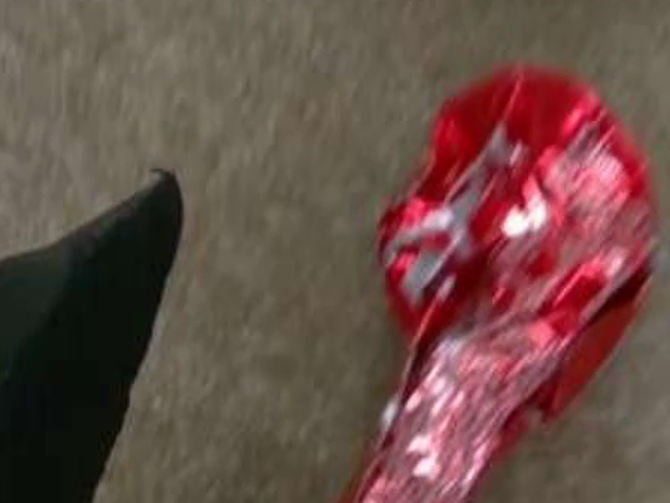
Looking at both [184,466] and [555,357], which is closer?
[555,357]

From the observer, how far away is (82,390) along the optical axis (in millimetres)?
96

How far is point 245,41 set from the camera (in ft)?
0.618

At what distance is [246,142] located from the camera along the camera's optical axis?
0.609 feet

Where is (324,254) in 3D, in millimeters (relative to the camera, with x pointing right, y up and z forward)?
(-2, 0, 178)

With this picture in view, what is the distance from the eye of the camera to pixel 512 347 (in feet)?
0.438

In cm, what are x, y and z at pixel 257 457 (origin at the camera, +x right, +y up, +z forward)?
(-1.8, -3.7, 17.7)

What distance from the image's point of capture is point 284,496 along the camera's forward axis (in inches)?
6.87

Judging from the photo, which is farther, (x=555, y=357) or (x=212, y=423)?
(x=212, y=423)

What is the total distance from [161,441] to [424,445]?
7.6 centimetres

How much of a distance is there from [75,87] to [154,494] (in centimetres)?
8.1

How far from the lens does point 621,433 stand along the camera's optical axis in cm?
15.8

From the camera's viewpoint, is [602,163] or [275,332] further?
[275,332]

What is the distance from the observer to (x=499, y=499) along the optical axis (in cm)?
16.2

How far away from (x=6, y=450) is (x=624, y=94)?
140mm

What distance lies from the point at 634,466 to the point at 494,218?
0.188ft

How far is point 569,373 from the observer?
13.6 centimetres
